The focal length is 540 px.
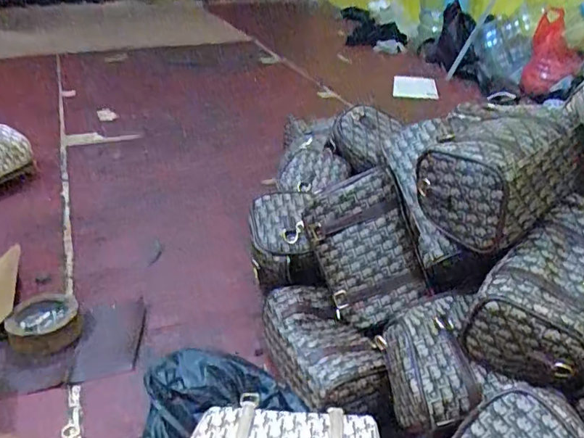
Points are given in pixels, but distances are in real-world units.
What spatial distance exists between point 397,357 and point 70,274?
2.483 feet

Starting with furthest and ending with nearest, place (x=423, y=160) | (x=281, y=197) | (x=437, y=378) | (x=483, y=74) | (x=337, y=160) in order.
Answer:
(x=483, y=74) > (x=337, y=160) > (x=281, y=197) > (x=423, y=160) > (x=437, y=378)

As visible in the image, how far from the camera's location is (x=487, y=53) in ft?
8.07

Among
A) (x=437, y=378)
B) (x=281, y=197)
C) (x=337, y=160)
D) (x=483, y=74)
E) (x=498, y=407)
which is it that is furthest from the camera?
(x=483, y=74)

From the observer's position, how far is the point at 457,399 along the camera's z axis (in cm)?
59.4

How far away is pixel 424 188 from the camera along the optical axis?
682 millimetres

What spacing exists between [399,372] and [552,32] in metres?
2.14

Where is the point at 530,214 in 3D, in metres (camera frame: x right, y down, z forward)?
(0.286, -0.006, 0.630)

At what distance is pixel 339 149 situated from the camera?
39.57 inches

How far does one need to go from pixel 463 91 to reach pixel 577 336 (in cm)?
230.2

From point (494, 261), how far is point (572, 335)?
12.9 cm

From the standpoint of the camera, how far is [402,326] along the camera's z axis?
641 millimetres

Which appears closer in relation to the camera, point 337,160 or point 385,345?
point 385,345

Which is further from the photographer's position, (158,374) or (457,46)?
(457,46)

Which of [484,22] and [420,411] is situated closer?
[420,411]

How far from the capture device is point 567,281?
0.59 m

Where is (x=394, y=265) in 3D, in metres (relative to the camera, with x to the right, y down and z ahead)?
(0.145, 0.065, 0.759)

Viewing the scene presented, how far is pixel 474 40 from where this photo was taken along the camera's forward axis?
263.6 centimetres

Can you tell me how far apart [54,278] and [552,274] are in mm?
939

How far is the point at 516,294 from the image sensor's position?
1.880ft

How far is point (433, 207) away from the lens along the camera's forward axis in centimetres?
68.3

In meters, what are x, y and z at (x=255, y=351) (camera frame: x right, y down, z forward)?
(-0.056, 0.204, 0.836)

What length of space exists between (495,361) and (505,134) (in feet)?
0.90
